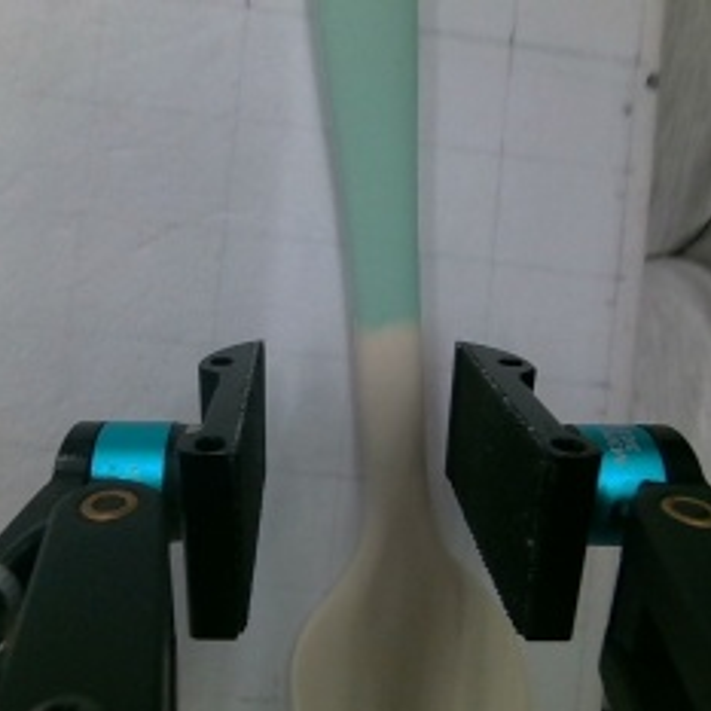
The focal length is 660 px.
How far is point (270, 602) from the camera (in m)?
0.114
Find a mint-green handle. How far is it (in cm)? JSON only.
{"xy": [355, 59], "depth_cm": 11.7}
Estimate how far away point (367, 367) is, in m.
0.117
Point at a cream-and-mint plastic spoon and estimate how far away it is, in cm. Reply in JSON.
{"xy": [410, 663], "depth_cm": 10.1}
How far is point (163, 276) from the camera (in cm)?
11.5
